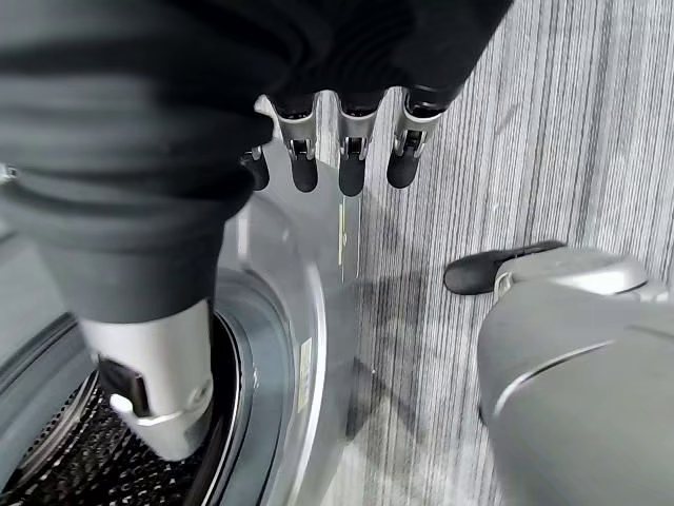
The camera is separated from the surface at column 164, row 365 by 7 cm.
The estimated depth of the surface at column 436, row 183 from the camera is 56 cm.
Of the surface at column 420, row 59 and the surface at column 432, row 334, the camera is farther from the surface at column 432, row 334.
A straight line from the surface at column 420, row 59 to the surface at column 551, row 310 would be 20 cm long.
